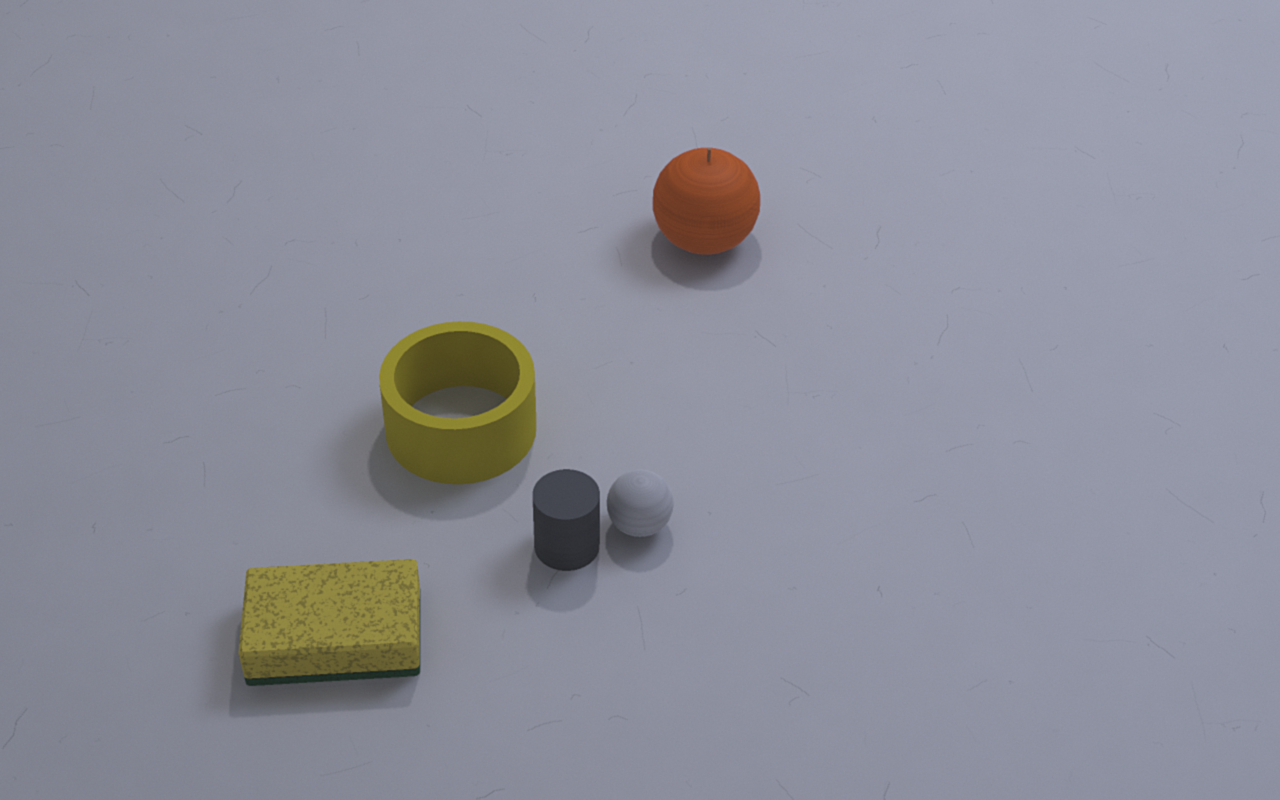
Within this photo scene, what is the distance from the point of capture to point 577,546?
3.258 feet

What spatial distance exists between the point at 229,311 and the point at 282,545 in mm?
212

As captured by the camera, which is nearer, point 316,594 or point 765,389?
point 316,594

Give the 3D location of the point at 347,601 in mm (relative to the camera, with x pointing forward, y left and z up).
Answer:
(951, 160, -110)

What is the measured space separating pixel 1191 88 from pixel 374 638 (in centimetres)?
80.7

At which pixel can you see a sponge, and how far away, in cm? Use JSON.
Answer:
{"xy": [331, 622], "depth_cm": 94.1}

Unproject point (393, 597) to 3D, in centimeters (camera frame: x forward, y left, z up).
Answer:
(95.4, 13.5, -10.8)

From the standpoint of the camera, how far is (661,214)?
1.179 m

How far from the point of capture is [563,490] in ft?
3.248

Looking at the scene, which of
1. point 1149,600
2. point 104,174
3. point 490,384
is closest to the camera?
point 1149,600

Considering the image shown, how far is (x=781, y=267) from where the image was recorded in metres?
1.201

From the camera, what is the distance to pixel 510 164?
1277 millimetres

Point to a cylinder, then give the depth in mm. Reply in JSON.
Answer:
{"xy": [566, 519], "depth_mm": 975}

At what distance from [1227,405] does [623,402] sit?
386 mm

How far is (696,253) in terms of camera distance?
1.198m

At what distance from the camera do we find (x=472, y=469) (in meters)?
1.045

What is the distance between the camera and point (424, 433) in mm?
1026

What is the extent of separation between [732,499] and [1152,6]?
666mm

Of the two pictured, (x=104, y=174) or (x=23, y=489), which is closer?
(x=23, y=489)
